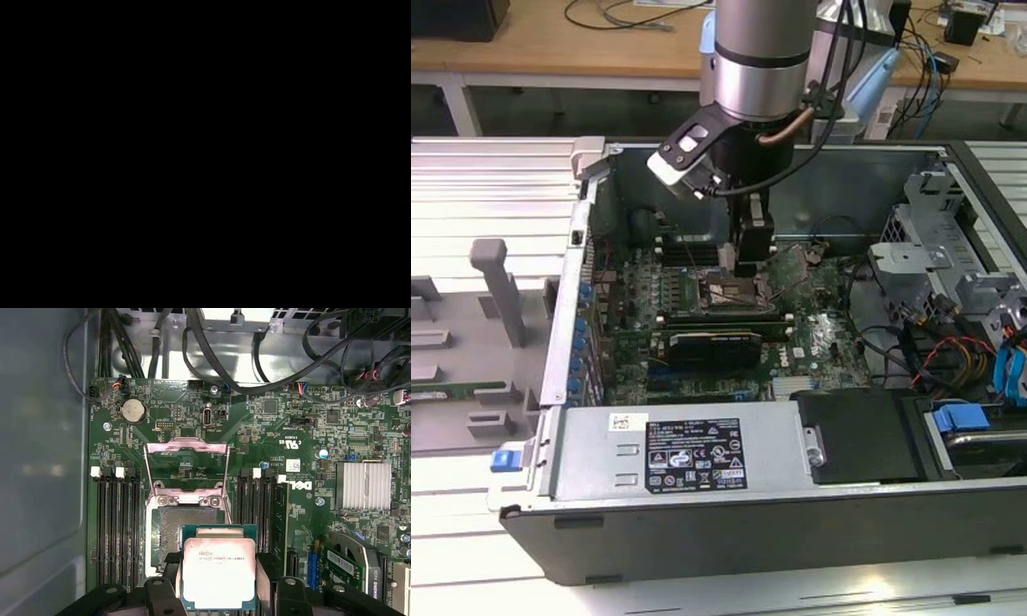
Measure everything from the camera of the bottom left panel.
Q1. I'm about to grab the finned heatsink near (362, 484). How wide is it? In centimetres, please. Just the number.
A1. 4.7

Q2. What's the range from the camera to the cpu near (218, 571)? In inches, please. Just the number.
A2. 5.6

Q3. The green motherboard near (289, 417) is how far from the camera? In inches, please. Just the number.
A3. 9.2

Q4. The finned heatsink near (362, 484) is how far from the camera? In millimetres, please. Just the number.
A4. 227

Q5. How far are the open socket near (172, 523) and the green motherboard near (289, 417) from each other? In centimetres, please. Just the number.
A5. 14.5

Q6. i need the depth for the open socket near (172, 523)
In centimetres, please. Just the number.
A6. 22.9

